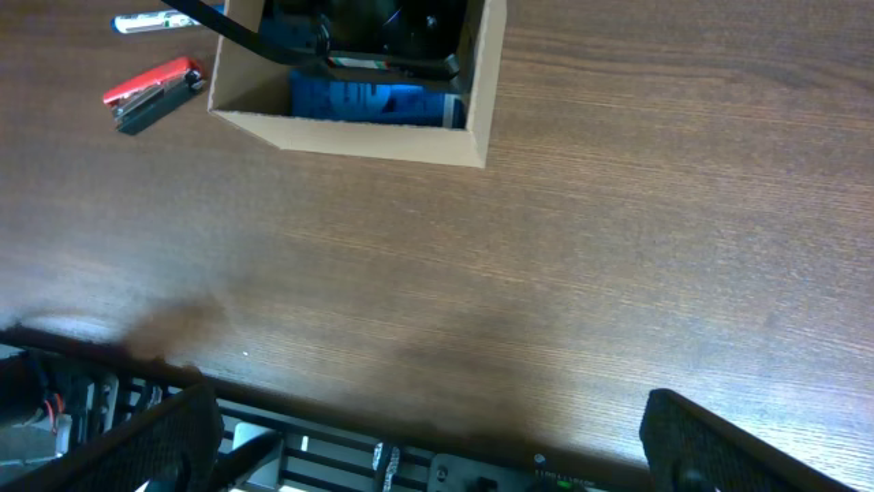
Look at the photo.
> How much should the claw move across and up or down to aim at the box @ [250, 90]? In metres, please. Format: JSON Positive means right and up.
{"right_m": -0.151, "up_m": 0.036}
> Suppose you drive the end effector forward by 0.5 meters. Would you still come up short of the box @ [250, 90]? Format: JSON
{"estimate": false}
